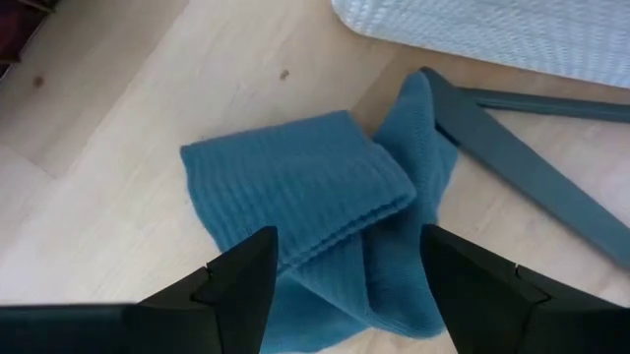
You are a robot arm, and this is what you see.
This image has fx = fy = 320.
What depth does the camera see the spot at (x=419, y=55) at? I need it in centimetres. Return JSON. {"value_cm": 16.9}
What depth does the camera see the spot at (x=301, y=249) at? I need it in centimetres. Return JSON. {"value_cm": 11.6}
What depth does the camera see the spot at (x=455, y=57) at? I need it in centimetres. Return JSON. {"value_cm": 17.2}
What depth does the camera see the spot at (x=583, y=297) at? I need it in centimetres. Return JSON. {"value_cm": 6.0}
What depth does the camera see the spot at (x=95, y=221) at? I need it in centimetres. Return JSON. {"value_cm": 16.5}
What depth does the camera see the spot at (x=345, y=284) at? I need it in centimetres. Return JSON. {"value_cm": 11.8}
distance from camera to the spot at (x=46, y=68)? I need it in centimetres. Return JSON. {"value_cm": 15.3}
